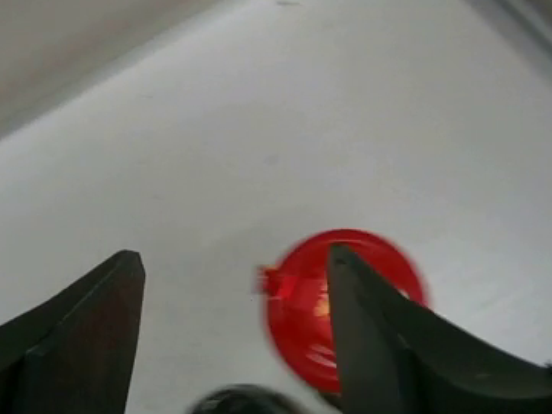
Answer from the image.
Question: Looking at this photo, what's the depth of the surface at (520, 133) in centimeters?
Answer: approx. 40.1 centimeters

Question: between the surface at (477, 167) and the surface at (334, 378) which is further from camera
Answer: the surface at (477, 167)

Question: What's the length of the vector from the surface at (236, 141) to the surface at (520, 133) in centimeters?
Answer: approx. 19.4 centimeters

Question: Say the depth of the surface at (236, 141). (in centimeters)
Answer: approx. 43.5 centimeters

Question: Depth of the surface at (236, 326) from the viewer in centimeters?
Answer: approx. 38.3 centimeters

Question: Tell me the distance from the viewpoint to the surface at (294, 197). (in centimeters)
Answer: approx. 41.1 centimeters

Question: What's the depth of the surface at (46, 142) in this frame in centimeters?
Answer: approx. 46.5 centimeters

